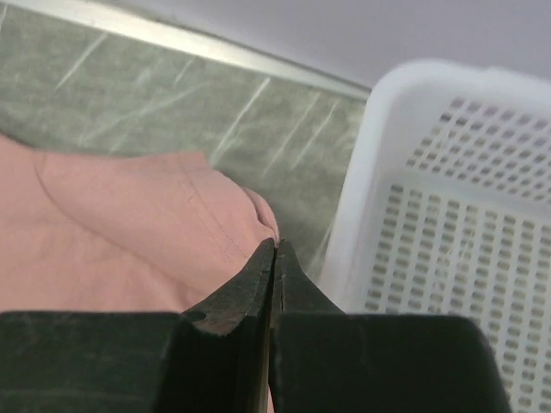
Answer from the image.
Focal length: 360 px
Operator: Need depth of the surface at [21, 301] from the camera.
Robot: 281 mm
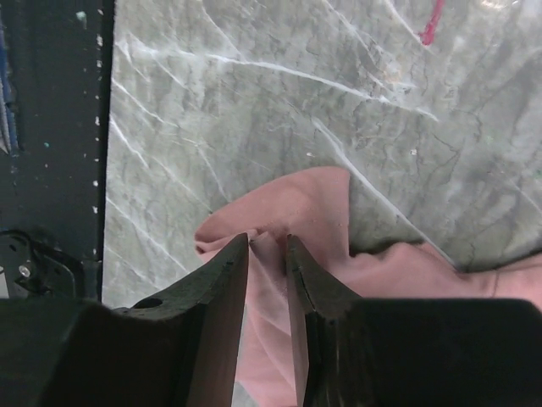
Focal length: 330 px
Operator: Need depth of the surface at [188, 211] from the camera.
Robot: 191 mm
